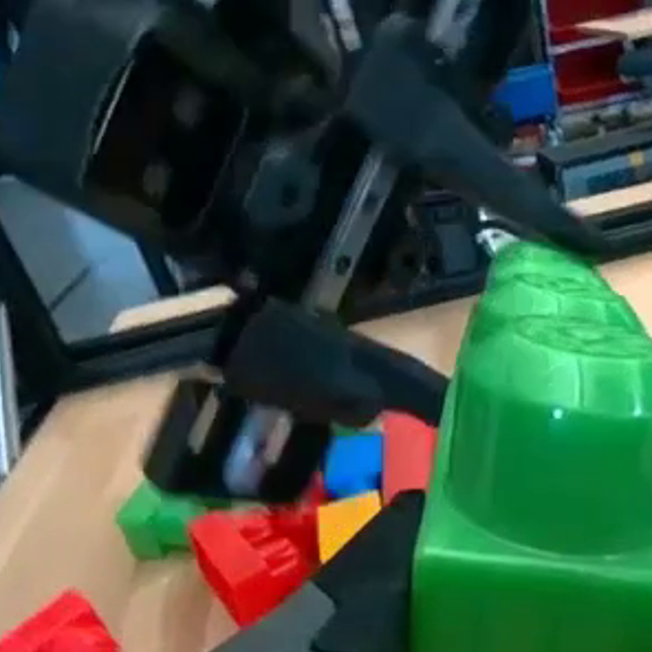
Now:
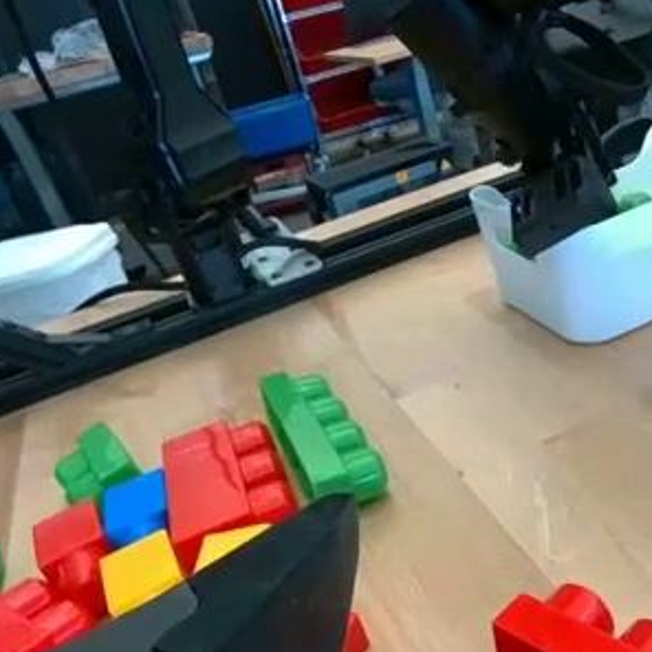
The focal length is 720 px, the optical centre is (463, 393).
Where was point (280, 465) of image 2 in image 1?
hidden
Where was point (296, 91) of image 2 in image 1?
[541, 61]
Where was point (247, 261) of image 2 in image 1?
[482, 236]
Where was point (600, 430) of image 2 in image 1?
out of view
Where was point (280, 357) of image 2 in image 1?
hidden
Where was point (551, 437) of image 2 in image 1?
out of view
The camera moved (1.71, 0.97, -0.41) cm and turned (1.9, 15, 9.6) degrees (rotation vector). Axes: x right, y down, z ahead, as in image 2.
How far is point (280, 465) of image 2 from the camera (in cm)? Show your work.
In image 1: hidden, so can't triangulate
Depth by eye ~ 37.6 cm
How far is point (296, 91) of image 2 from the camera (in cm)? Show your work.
In image 1: (541, 61)
Lens distortion: small
With the camera's turn undone = (541, 61) rotated by (-1.9, -15, -9.6) degrees = (297, 92)
Parallax in x = 297 - 296 = 1 px, too small to triangulate
Depth by eye ~ 348.8 cm
